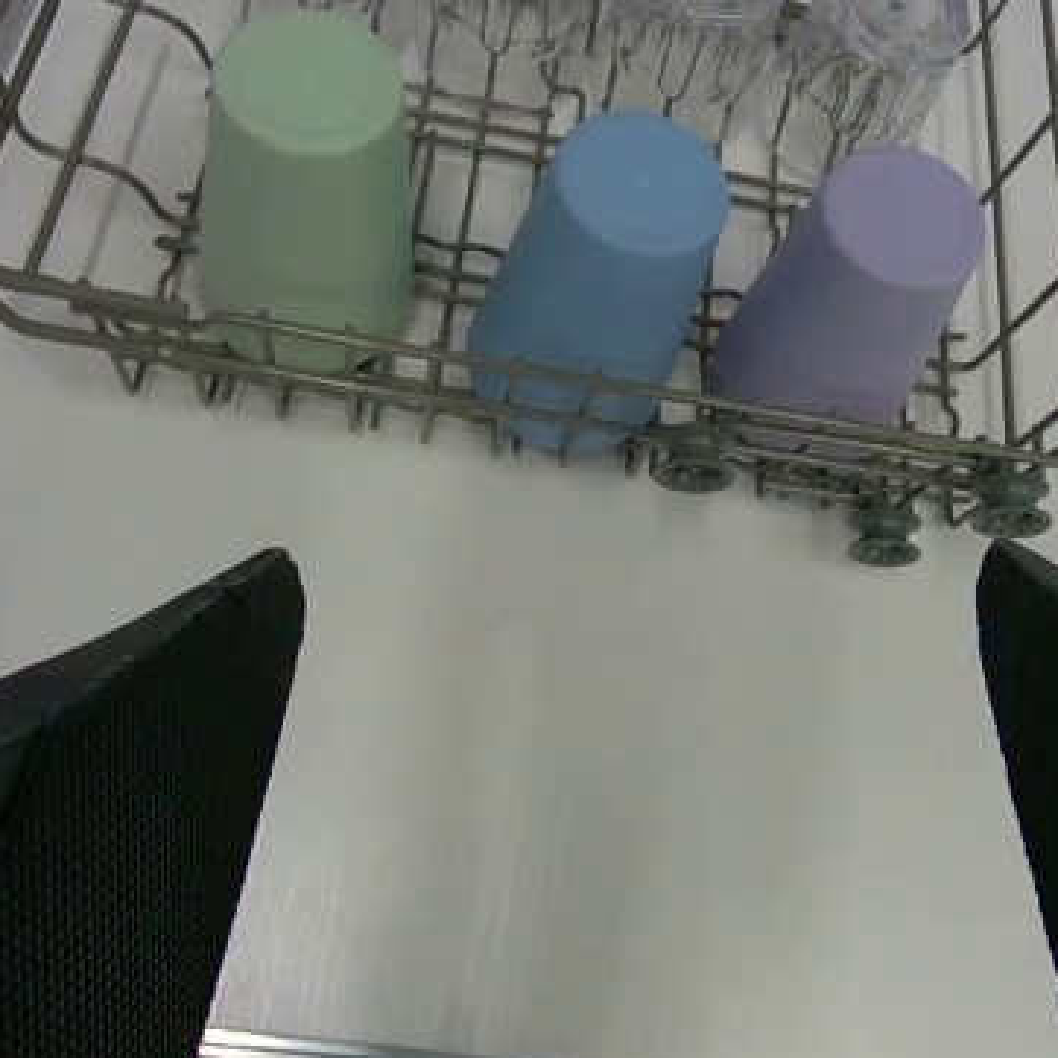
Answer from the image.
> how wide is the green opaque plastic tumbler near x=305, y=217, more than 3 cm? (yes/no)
yes
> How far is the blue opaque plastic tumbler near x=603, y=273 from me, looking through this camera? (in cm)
37.7 cm
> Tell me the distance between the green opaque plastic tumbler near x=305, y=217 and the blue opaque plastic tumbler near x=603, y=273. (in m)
0.102 m
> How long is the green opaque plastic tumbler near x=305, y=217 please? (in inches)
4.4 in
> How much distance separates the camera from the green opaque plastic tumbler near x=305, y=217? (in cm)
38.1 cm
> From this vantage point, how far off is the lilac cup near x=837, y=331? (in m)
0.413 m
